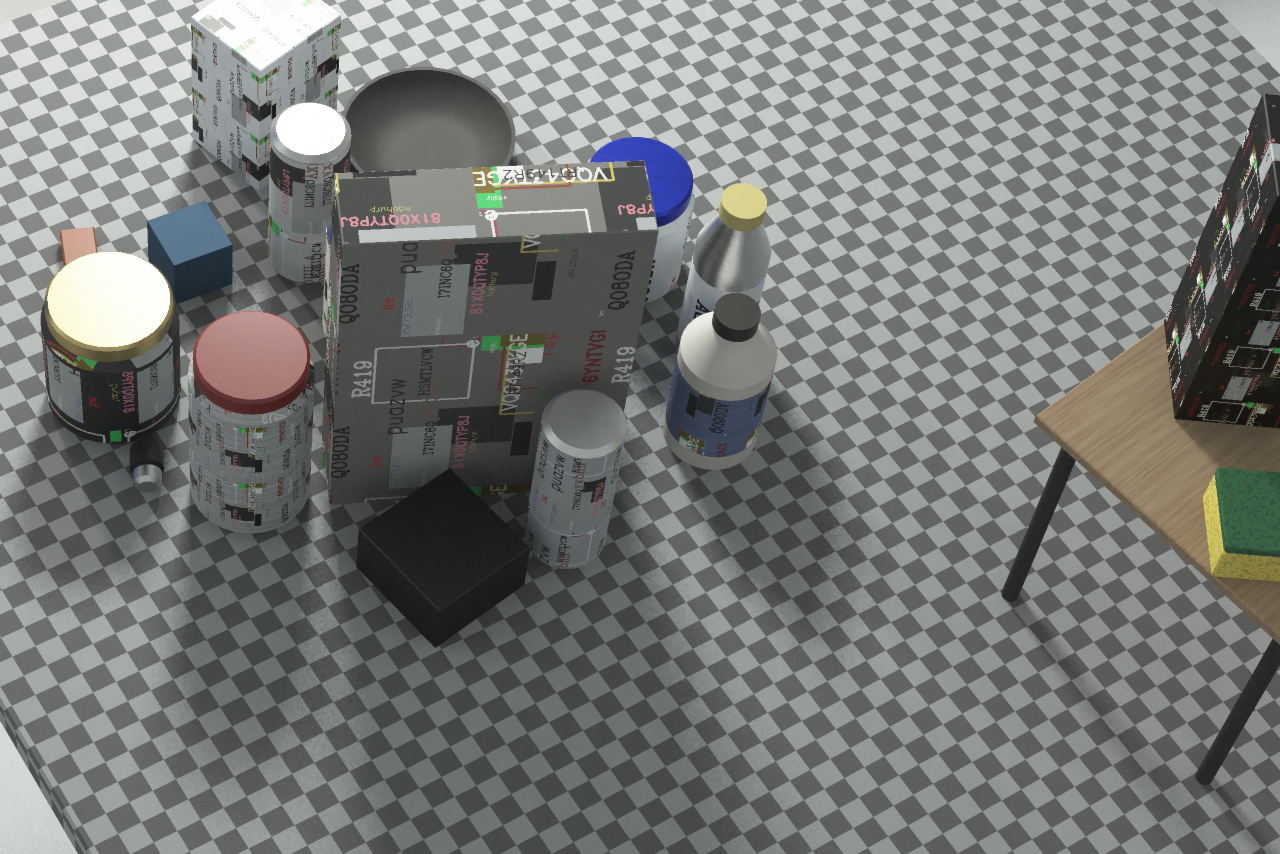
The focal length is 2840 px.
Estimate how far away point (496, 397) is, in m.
1.78
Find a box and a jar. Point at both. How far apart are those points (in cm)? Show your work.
Box: at (258, 74), depth ≈ 190.4 cm
Jar: at (250, 421), depth ≈ 173.1 cm
Gap in the image plane ≈ 23.3 cm
Depth gap = 190.4 − 173.1 = 17.3 cm
Straight-line distance = √(gap in the image plane² + depth gap²) = √(23.3² + 17.3²) = 29.0 cm
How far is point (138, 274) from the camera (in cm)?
181.7
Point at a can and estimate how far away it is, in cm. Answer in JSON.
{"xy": [304, 186], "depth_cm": 187.1}
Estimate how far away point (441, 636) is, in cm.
179.5
